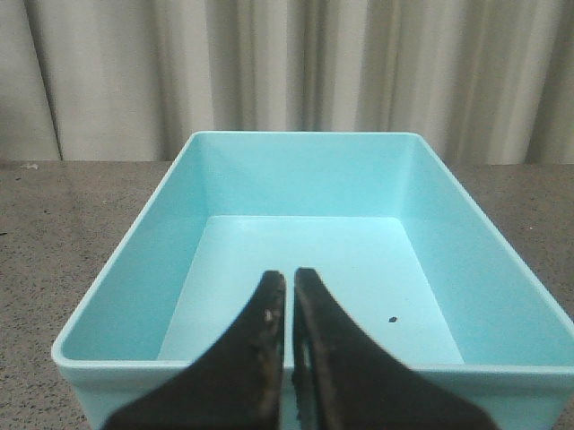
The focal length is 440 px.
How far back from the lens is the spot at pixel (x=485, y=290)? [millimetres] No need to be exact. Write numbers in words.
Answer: Two hundred eighty-five millimetres
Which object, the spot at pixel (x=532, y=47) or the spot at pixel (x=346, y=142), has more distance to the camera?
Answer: The spot at pixel (x=532, y=47)
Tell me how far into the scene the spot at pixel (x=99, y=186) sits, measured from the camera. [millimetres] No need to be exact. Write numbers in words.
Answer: Five hundred seventy-eight millimetres
